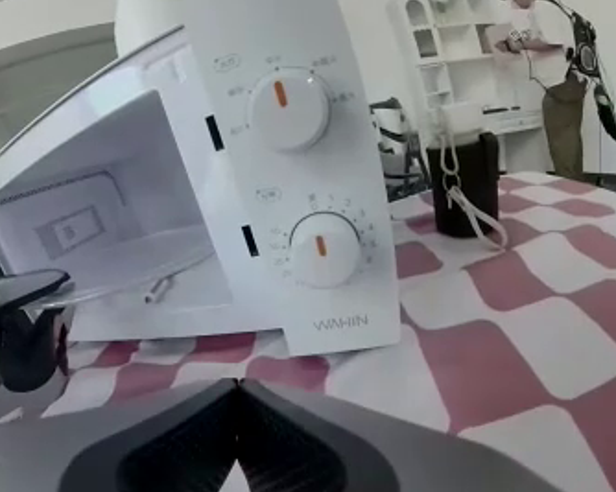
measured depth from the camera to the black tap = no black tap in view
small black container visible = yes
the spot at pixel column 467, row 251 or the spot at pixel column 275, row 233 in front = the spot at pixel column 275, row 233
